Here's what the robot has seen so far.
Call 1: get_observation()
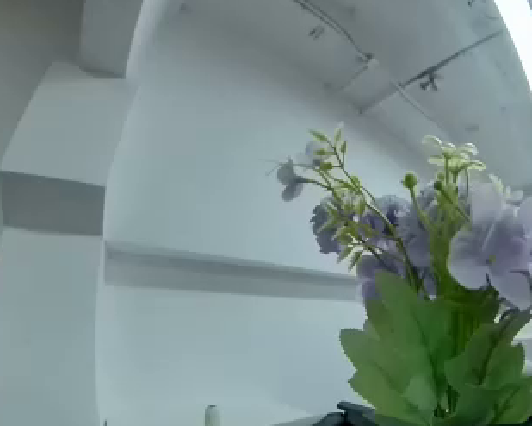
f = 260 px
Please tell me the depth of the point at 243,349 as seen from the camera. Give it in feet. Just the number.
3.7
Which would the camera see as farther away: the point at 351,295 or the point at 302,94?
point at 302,94
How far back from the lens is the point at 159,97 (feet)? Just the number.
4.3
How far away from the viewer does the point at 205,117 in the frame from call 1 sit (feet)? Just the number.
4.5
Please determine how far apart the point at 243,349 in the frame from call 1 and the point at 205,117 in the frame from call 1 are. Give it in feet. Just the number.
3.8
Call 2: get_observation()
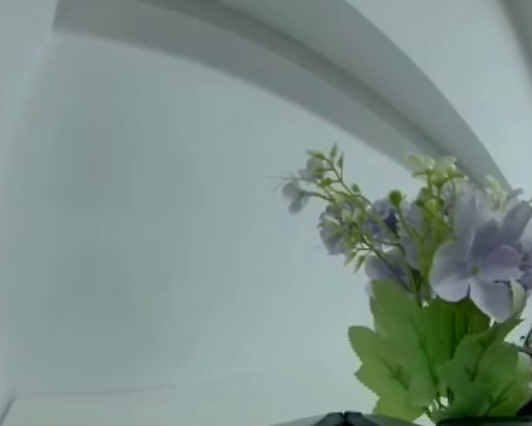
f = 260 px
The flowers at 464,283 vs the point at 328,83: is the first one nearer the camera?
Yep.
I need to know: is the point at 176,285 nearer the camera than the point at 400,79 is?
Yep.
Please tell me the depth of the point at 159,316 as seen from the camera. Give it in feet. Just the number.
1.5
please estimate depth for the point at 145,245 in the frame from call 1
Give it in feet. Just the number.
3.5
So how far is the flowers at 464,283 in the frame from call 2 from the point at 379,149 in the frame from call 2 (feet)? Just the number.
2.4
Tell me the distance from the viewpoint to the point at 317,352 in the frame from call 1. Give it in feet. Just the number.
4.2
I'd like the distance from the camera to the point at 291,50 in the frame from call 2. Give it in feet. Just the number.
2.1
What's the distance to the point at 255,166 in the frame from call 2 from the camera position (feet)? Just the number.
1.9
